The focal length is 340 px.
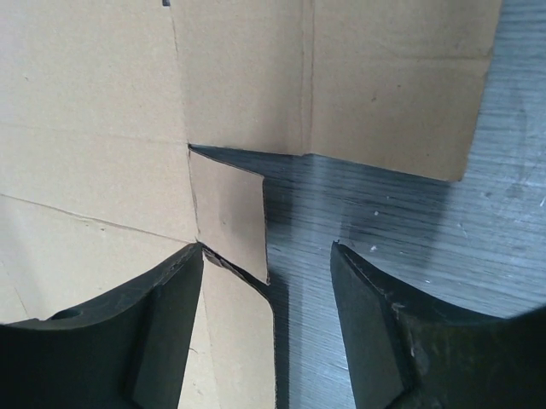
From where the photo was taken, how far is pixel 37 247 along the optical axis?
0.29m

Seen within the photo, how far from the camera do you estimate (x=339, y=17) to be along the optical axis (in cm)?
11.7

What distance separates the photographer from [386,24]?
112mm

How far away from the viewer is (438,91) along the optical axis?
0.11 metres

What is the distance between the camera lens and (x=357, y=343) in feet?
0.35

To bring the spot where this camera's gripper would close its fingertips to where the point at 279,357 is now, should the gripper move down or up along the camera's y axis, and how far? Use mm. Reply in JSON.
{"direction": "down", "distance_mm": 76}

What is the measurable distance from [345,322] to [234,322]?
0.11m

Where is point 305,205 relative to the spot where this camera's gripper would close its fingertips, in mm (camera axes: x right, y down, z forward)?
(19, -19, 6)

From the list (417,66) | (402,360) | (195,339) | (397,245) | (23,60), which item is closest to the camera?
(402,360)

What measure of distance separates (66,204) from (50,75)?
9.0 centimetres

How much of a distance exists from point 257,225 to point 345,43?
0.303ft

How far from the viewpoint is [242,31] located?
0.13m

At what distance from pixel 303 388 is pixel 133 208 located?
0.16 metres

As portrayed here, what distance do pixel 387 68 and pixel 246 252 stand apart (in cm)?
11.3

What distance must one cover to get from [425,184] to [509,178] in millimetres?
27

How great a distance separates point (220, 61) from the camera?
0.14 meters

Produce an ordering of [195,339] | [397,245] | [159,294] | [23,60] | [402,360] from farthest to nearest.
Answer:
[195,339] > [23,60] > [397,245] > [159,294] > [402,360]

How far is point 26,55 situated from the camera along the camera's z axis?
0.641 ft

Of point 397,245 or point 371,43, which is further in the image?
point 397,245

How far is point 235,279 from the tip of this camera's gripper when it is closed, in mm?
53

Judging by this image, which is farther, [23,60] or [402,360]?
[23,60]

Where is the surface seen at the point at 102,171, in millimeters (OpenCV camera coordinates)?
(-103, -23, 208)

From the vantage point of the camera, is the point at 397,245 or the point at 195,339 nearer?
the point at 397,245

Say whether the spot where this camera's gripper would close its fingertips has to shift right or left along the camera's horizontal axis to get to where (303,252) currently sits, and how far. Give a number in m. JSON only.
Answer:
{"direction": "right", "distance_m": 0.020}

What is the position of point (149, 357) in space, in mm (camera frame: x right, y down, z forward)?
(-30, 38, 85)

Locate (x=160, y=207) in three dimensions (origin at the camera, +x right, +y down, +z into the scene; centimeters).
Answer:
(-6.4, -0.1, 19.8)

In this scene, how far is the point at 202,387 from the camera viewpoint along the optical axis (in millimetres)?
266
